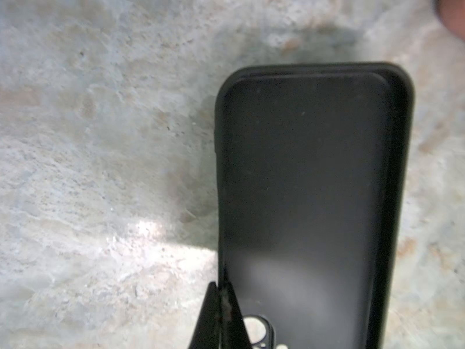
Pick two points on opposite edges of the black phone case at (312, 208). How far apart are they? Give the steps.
Real span ≈ 9.1 cm
Edge pixels: (218, 198), (399, 218)
Span in pixels = √((399 - 218)² + (218 - 198)²) = 182 px
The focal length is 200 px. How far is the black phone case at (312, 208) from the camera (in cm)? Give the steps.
Depth = focal length × real span / span in pixels = 200 × 9.1 / 182 = 10.0 cm
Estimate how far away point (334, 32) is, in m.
0.086
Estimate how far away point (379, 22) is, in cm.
8.6
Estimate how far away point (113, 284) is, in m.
0.117
